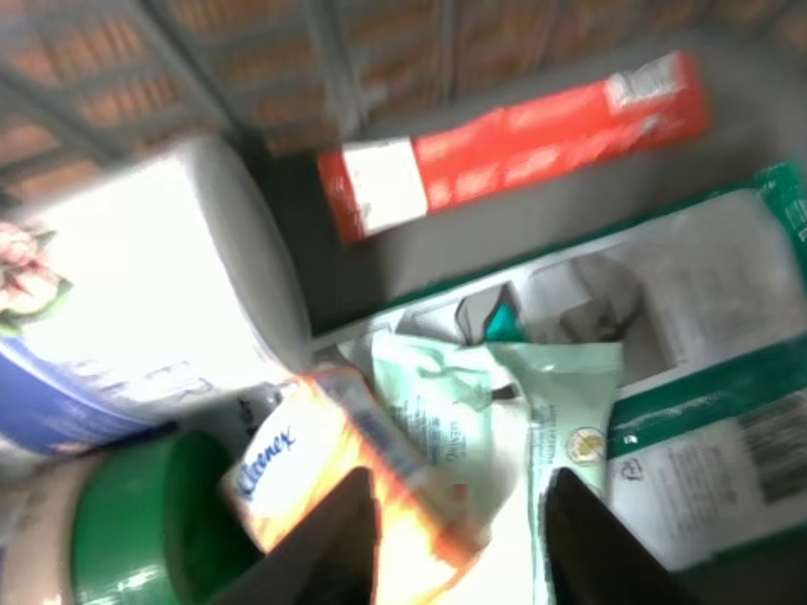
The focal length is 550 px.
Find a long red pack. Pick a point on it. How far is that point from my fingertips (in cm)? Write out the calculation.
Where the fingertips would meet: at (450, 496), depth ~ 9.5 cm
Long red pack: at (394, 178), depth ~ 20.5 cm
Forward = object depth - fingertip depth = 20.5 - 9.5 = 11.0 cm
Right of the fingertips ~ -2.2 cm
Down from the fingertips ~ -8.0 cm
Distance = sqrt(forward**2 + right**2 + down**2) = sqrt(11.0**2 + (-2.2)**2 + (-8.0)**2) = 13.8 cm
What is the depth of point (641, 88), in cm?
21.9
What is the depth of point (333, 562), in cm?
7.1
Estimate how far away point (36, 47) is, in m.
0.11
